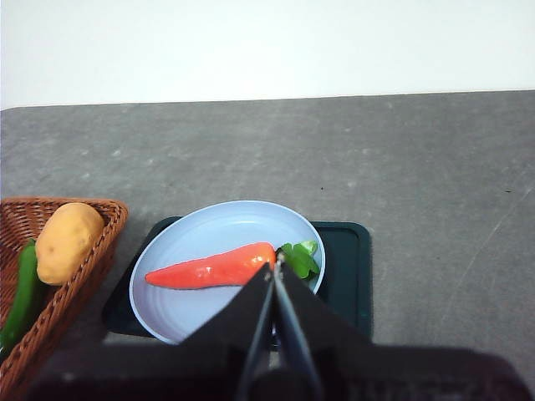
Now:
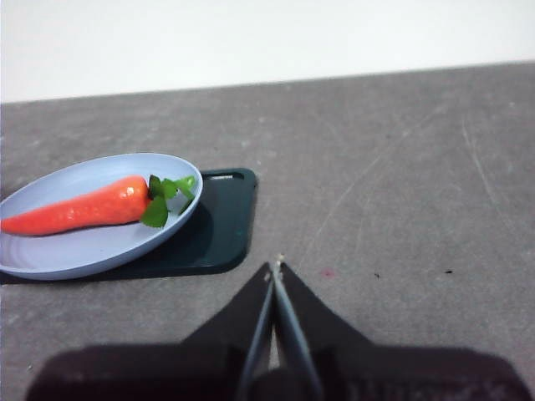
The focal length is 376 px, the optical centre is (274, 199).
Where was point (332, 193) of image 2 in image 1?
[452, 267]
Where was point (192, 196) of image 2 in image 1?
[317, 267]
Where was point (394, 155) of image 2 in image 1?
[517, 221]
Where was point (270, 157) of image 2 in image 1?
[380, 207]
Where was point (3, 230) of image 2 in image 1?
[148, 282]
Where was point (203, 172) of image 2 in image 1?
[317, 225]
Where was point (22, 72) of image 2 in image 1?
[128, 77]
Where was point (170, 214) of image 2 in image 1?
hidden
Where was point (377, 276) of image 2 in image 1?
hidden
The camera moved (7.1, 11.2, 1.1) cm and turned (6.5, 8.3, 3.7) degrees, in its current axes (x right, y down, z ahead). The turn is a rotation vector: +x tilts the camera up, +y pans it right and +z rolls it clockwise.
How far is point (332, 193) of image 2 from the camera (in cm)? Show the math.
In image 1: (452, 267)
Lens distortion: small
Corrected for the turn = (452, 267) rotated by (-6.5, -8.3, -3.7) degrees = (398, 297)
Shift in y = 297 − 193 = 104 px
Pixels from centre = 297 − 199 = 98 px
Depth = (focal length × move down − pixels from centre × move ahead) ÷ shift = (376 × 11.2 − 98 × 1.1) ÷ 104 = (4211.2 − 107.8) ÷ 104 = 4103.4 ÷ 104 = 39.5 cm
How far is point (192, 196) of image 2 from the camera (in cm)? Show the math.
In image 1: (317, 267)
Lens distortion: small
Corrected for the turn = (317, 267) rotated by (-6.5, -8.3, -3.7) degrees = (269, 310)
Shift in y = 310 − 196 = 114 px
Pixels from centre = 310 − 199 = 111 px
Depth = (focal length × move down − pixels from centre × move ahead) ÷ shift = (376 × 11.2 − 111 × 1.1) ÷ 114 = (4211.2 − 122.1) ÷ 114 = 4089.1 ÷ 114 = 35.9 cm
